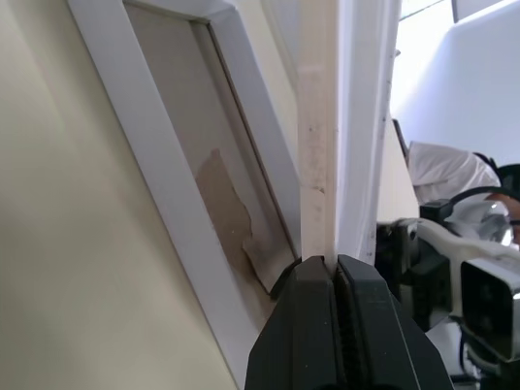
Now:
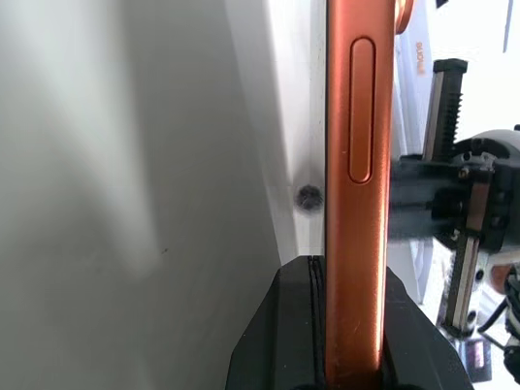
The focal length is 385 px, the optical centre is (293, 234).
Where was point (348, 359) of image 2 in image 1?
moved
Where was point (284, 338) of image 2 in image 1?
on the gripper
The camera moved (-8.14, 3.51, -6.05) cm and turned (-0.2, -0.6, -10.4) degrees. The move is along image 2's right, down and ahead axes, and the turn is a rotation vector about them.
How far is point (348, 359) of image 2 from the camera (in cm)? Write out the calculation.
Same point in image 1: it moved, so can't triangulate
Depth ≈ 5.8 cm
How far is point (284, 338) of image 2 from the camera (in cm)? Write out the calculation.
Same point in image 1: it moves with the camera, so can't triangulate
Depth ≈ 6.3 cm
